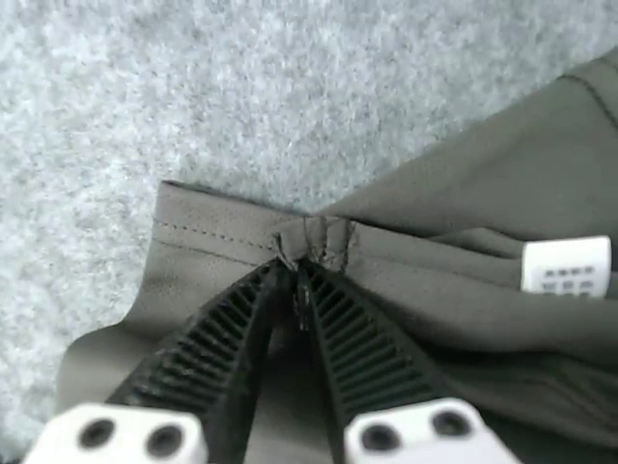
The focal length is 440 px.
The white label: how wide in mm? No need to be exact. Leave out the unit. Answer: 15
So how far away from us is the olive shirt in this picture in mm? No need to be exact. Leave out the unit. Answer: 118
